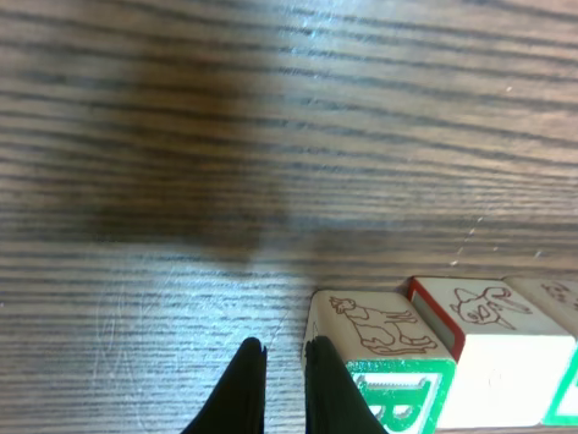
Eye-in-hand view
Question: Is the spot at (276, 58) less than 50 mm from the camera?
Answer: No

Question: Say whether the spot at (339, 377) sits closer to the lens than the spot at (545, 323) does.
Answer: Yes

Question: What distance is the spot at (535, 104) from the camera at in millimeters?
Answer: 108 mm

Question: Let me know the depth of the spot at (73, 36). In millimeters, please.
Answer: 85 mm

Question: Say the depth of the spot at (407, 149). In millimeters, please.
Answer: 106 mm

